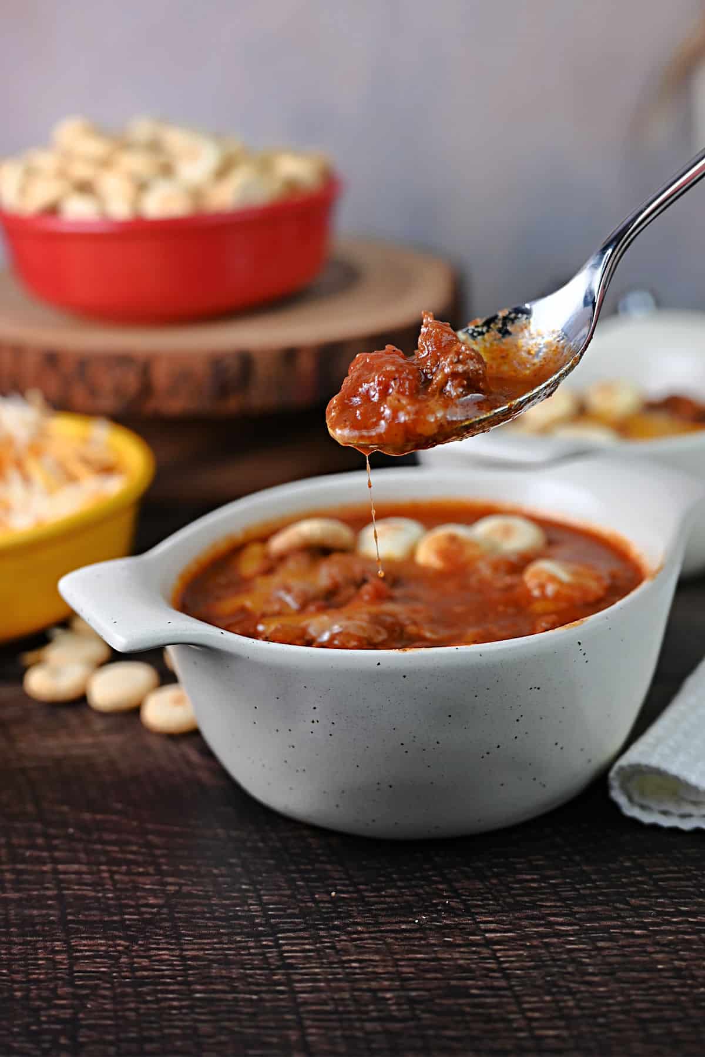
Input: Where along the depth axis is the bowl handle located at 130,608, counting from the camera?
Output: 46.6 cm.
